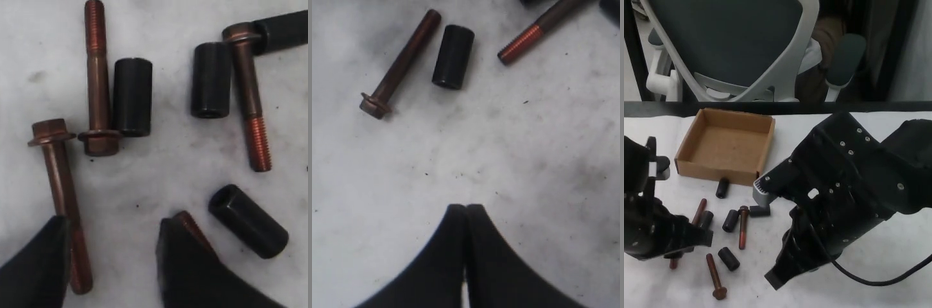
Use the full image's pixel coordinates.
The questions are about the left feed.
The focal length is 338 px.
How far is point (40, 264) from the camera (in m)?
0.08
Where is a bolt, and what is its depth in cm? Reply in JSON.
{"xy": [95, 75], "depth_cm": 15.7}
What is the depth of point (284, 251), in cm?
17.4
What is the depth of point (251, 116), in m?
0.17
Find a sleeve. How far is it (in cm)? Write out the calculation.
Pixel: (132, 96)
Opposite edges: (131, 137), (133, 58)
Span in the image = √((133 - 131)² + (137 - 58)²) = 79 px
True span ≈ 3.6 cm
Depth = focal length × true span / span in the image = 338 × 3.6 / 79 = 15.4 cm
